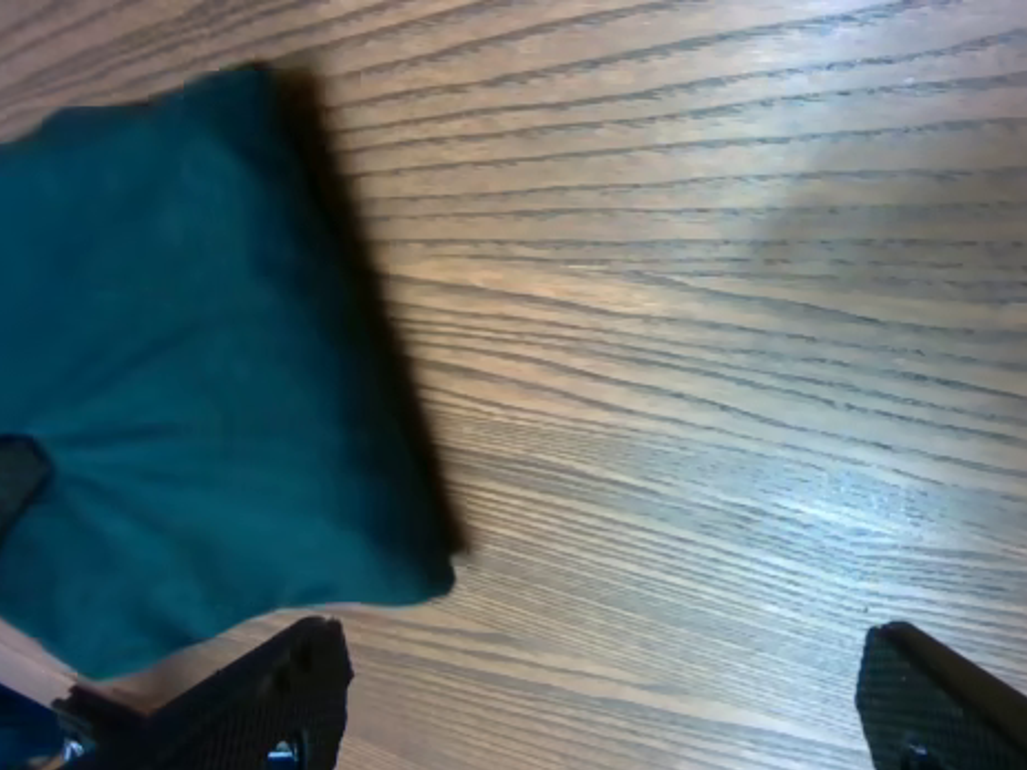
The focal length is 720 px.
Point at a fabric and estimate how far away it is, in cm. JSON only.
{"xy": [133, 328], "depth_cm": 24.2}
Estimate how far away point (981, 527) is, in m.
0.197
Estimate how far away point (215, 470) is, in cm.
25.8
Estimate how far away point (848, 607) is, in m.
0.227
